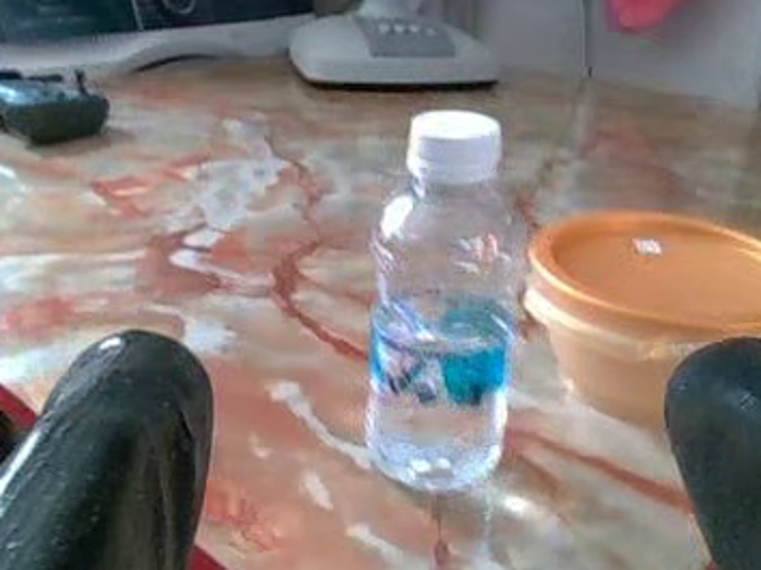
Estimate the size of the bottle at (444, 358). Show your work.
Actual span: about 14.0 cm
Endpoints: (440, 491), (453, 113)
Span in the image = sqrt((453 - 440)^2 + (491 - 113)^2) = 378 px
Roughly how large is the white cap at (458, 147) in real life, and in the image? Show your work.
Actual span: about 3.0 cm
Endpoints: (409, 147), (499, 147)
Span in the image = 499 - 409 = 90 px
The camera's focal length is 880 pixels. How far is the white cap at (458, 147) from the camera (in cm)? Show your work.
Depth = focal length * actual span / span in the image = 880 * 3.0 / 90 = 29.3 cm
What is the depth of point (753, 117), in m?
0.930
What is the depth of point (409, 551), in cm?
30.7
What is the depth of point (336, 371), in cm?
41.5
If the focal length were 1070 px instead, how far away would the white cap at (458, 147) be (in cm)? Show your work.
Depth = focal length * actual span / span in the image = 1070 * 3.0 / 90 = 35.7 cm
